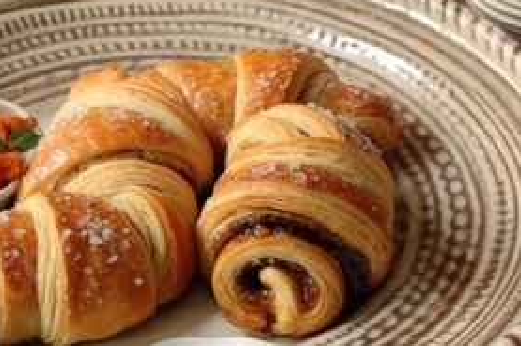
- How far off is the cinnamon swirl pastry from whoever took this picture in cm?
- Approximately 82.3 centimetres
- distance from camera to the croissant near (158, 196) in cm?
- Approximately 84.2 centimetres
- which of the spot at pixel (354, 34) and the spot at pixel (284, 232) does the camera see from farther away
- The spot at pixel (354, 34)
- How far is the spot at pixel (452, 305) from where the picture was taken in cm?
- Approximately 84.1 centimetres
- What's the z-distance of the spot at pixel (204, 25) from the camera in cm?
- Approximately 97.9 centimetres
